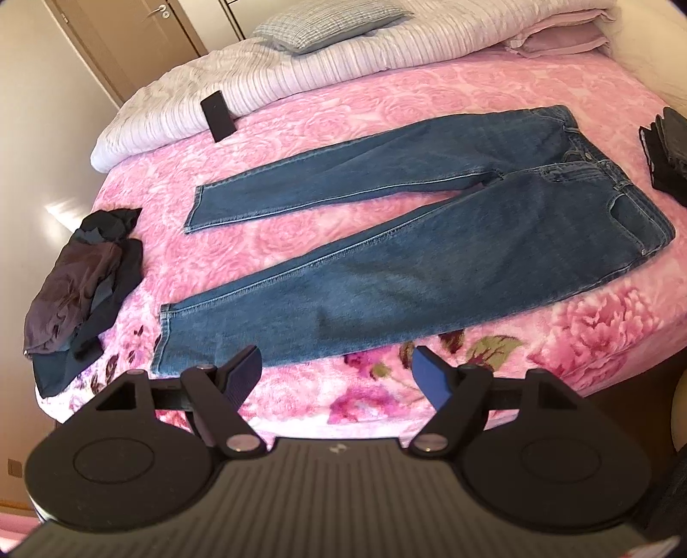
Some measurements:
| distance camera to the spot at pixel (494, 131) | 52.9 centimeters. |
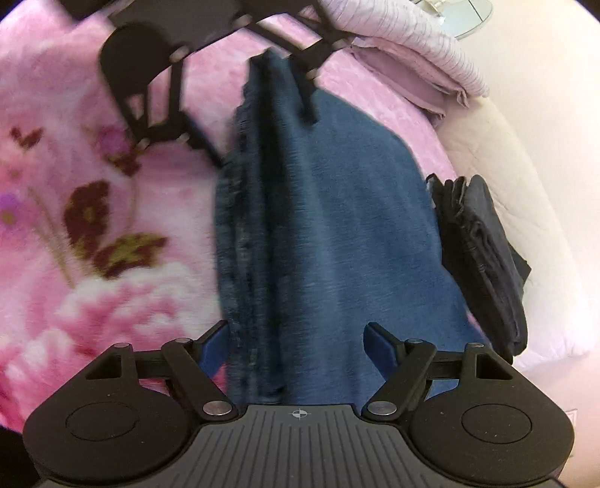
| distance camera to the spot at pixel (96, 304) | 11.5 centimeters. |
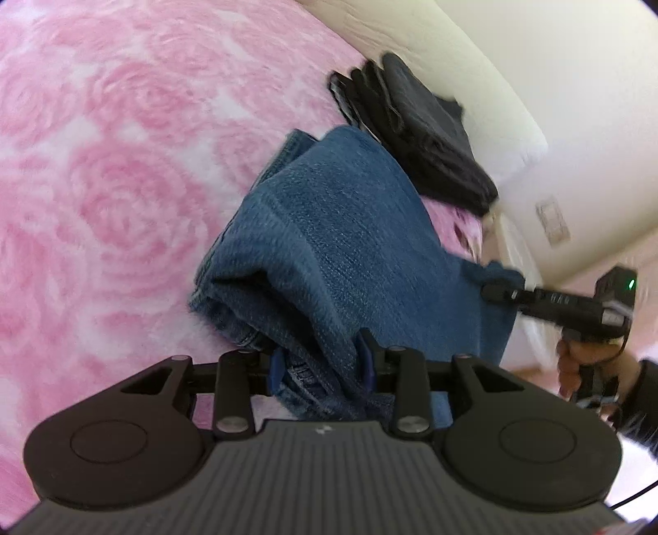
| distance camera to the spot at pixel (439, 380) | 9.1 centimeters. |
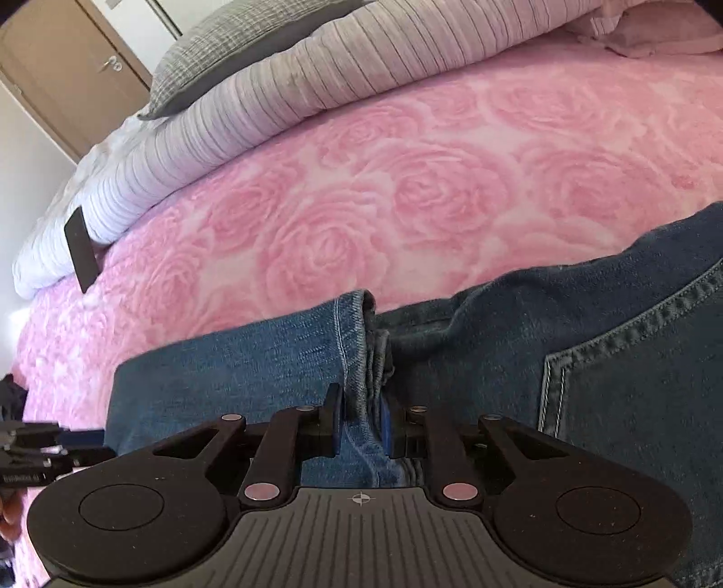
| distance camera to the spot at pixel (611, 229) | 17.5 centimeters. |
